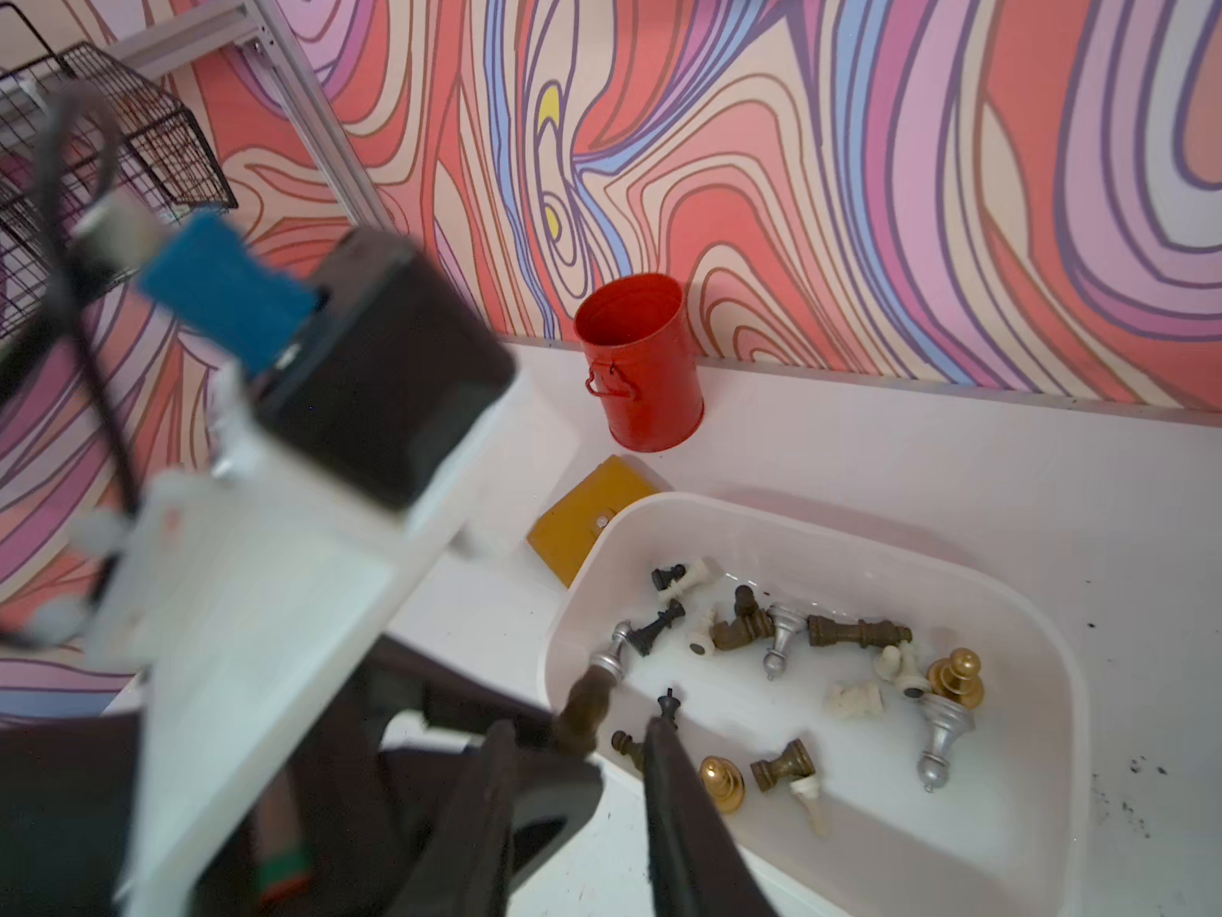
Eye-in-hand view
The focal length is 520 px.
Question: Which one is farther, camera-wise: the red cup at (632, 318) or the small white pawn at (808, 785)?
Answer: The red cup.

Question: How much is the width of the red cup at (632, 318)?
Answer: 9.0 centimetres.

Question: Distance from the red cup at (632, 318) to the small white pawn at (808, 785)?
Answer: 36.1 centimetres.

